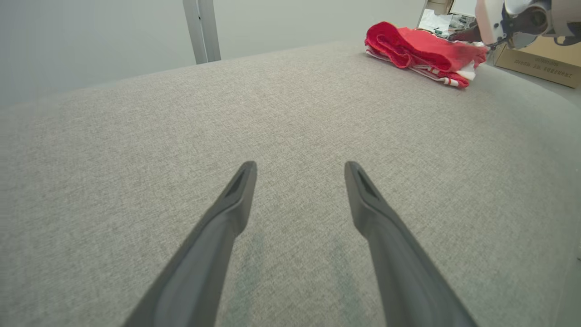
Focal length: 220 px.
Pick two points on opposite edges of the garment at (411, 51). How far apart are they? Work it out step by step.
Real span ~ 18.9 cm
Opposite edges: (364, 40), (476, 67)
Span in pixels = sqrt((476 - 364)**2 + (67 - 40)**2) = 115 px
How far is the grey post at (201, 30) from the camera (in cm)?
59.5
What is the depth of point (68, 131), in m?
0.19
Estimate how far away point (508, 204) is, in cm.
17.4
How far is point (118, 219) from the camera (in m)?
0.13
